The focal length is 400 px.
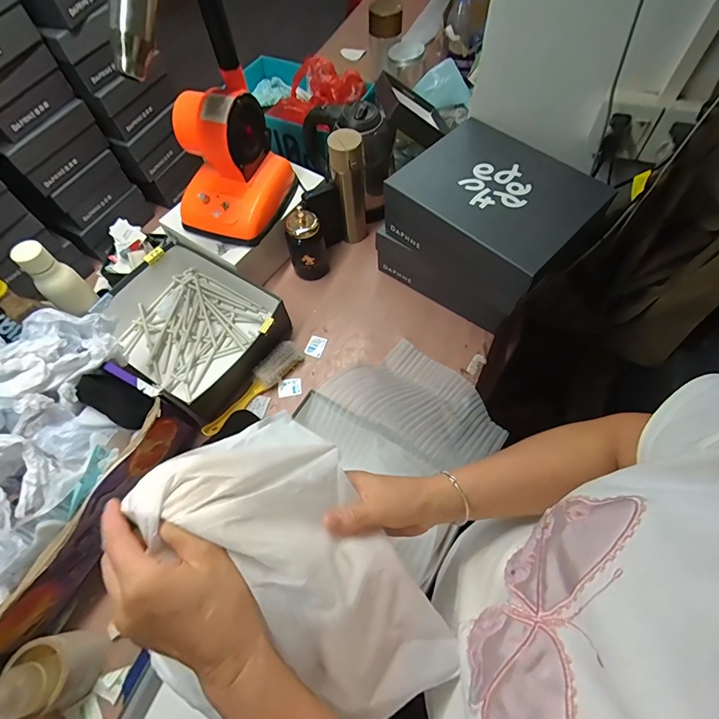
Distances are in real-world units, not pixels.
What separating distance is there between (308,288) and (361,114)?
357 mm

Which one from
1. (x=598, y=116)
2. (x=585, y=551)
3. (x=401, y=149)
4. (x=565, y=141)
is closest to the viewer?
(x=585, y=551)

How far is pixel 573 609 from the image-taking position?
24.4 cm

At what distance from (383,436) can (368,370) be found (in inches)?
5.07

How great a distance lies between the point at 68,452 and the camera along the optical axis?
1.941ft

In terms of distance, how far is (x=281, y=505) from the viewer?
0.33 m

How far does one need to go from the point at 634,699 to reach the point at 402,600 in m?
0.18

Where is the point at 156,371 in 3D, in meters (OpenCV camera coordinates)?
(-0.403, 0.024, 0.788)

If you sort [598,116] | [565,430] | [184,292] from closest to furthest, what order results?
[565,430] < [598,116] < [184,292]

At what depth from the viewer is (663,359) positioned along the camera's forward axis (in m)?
0.84

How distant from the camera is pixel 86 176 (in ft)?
2.72

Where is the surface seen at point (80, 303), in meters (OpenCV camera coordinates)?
(-0.521, -0.104, 0.740)

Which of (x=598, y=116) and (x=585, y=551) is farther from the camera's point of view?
(x=598, y=116)

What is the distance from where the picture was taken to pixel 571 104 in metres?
0.66

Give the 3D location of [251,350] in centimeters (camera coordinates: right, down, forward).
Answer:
(-20.5, -1.8, 75.0)

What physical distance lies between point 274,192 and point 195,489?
2.172ft

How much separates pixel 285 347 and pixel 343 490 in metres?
0.46

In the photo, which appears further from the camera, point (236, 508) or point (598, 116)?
point (598, 116)

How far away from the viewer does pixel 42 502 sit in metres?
0.59

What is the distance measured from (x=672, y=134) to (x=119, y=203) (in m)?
1.07

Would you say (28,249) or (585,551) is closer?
(585,551)

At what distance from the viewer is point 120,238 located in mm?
878

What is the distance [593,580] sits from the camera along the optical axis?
0.24 m
